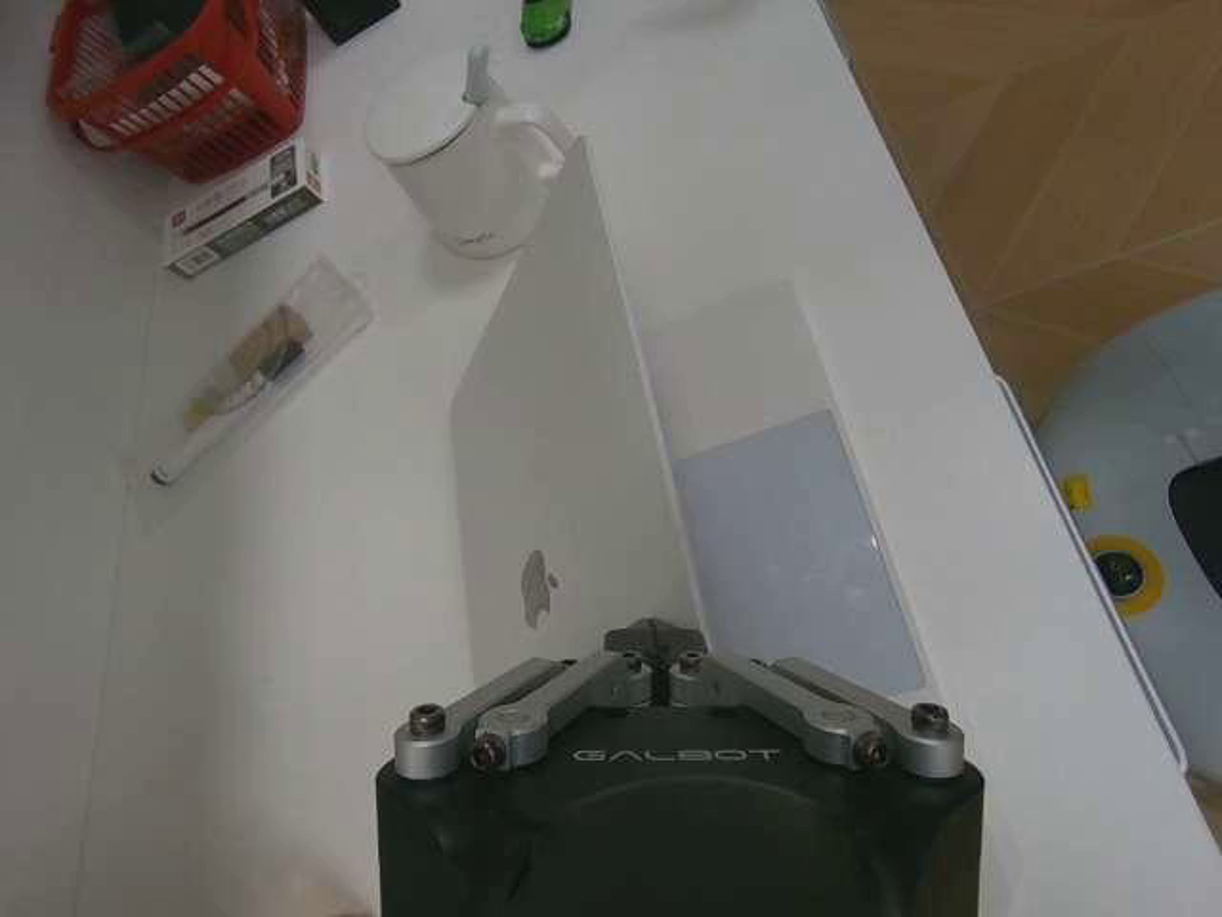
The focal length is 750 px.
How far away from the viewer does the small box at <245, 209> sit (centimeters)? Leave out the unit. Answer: 60.1
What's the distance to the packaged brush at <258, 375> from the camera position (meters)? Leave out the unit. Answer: 0.531
